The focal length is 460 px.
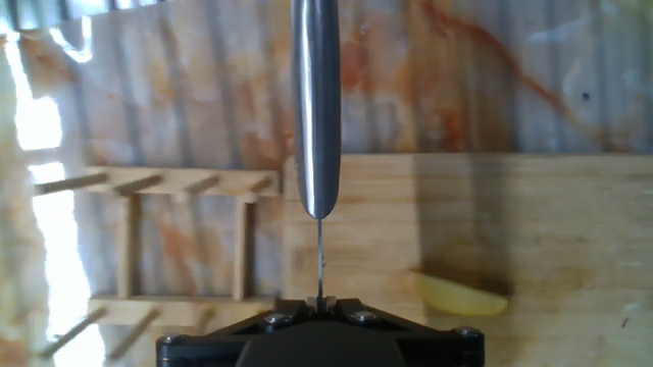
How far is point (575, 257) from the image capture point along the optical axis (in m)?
0.369

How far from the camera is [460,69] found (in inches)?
14.52

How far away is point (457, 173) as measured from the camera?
360 mm

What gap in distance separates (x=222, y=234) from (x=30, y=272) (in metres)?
0.157

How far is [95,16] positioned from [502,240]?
0.361m

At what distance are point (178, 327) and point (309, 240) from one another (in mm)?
131

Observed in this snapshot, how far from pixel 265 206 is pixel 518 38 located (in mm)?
240

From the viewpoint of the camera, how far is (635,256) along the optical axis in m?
0.371

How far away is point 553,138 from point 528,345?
0.554 ft

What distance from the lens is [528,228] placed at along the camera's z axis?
1.199 feet

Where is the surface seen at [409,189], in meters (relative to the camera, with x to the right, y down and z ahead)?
(0.063, 0.008, 0.360)

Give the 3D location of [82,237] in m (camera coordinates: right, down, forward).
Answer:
(-0.198, 0.046, 0.371)

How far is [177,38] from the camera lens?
14.18 inches

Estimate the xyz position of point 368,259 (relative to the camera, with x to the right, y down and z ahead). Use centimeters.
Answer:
(3.1, 6.3, 36.4)

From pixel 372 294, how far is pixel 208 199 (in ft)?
0.499

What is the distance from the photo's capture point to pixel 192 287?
379 mm

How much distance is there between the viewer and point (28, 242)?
37.1cm

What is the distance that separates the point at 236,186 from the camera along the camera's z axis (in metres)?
0.372
